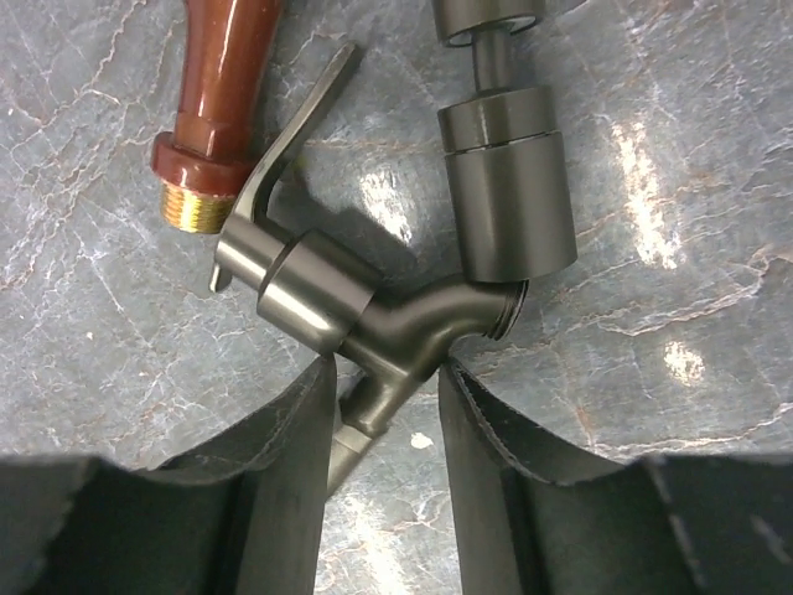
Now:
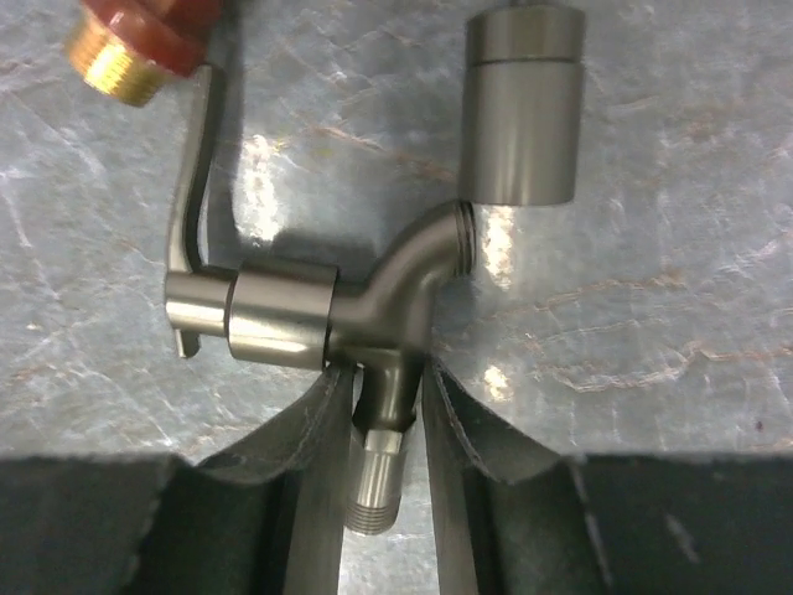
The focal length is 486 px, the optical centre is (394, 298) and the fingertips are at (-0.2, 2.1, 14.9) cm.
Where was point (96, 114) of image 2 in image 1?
[133, 191]
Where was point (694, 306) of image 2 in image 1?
[748, 205]
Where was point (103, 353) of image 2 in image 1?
[193, 386]
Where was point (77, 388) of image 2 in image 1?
[185, 419]
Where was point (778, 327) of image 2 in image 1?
out of view
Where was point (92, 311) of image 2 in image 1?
[176, 352]
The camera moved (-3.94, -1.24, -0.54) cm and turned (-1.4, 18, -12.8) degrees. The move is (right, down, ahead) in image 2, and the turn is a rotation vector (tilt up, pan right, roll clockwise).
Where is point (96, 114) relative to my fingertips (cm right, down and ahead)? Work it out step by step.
Match in image 1: (133, 191)
Lens distortion: small
Without the rotation = (133, 191) rotated by (1.4, -18, 12.8) degrees = (-71, 58)
Shift in x = -71 − 96 = -167 px
Pixels from centre = -71 − 394 = -465 px
Depth = (focal length × move right − pixels from centre × move ahead) / shift = (486 × (-3.94) − (-465) × (-0.54)) / (-167) = (-1914.84 − 251.1) / (-167) = -2165.94 / (-167) = 13.0 cm
Right of the camera = (x − centre x) × depth / focal length = (96 − 394) × 13.0 / 486 = -8.0 cm
Down from the camera = (y − centre y) × depth / focal length = (114 − 298) × 13.0 / 486 = -4.9 cm
From the fingertips = (right, down, depth) − fingertips = (-8.0, -4.9, 13.0) − (-0.2, 2.1, 14.9) = (-7.8, -7.0, -1.9) cm
Between the fingers? no
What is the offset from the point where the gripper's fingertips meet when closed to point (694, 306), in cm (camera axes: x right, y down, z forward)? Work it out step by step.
Match in image 1: (748, 205)
Lens distortion: small
Without the rotation = (748, 205) rotated by (1.4, -18, 12.8) degrees = (565, 261)
Shift in x = 565 − 694 = -129 px
Pixels from centre = 565 − 394 = 171 px
Depth = (focal length × move right − pixels from centre × move ahead) / shift = (486 × (-3.94) − 171 × (-0.54)) / (-129) = (-1914.84 − (-92.34)) / (-129) = -1822.5 / (-129) = 14.1 cm
Right of the camera = (x − centre x) × depth / focal length = (694 − 394) × 14.1 / 486 = 8.7 cm
Down from the camera = (y − centre y) × depth / focal length = (306 − 298) × 14.1 / 486 = 0.2 cm
From the fingertips = (right, down, depth) − fingertips = (8.7, 0.2, 14.1) − (-0.2, 2.1, 14.9) = (8.9, -1.9, -0.8) cm
Between the fingers? no
